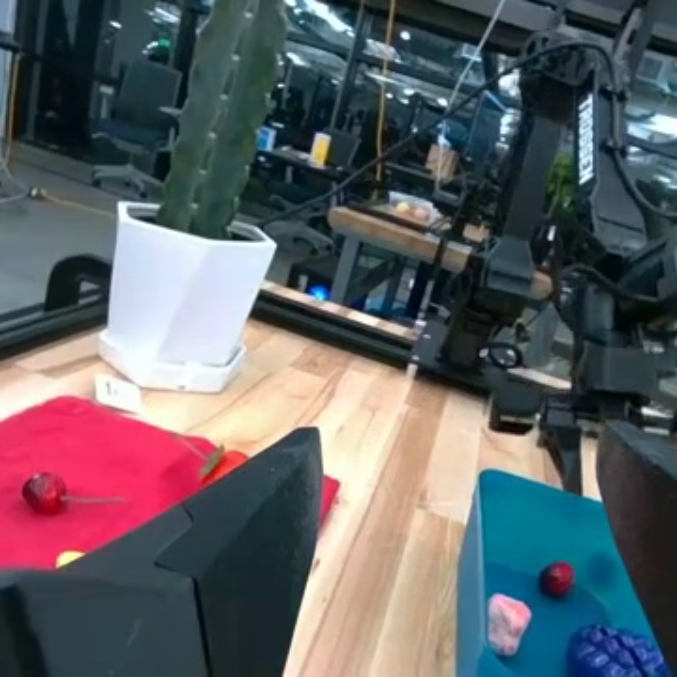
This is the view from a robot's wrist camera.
Coming at the cherry @ 555,582 from the side opposite the gripper: is that from the right or left in the image?

right

Which way should the cherry @ 555,582 be pushed to move it toward the middle of the photo, right or left?

left

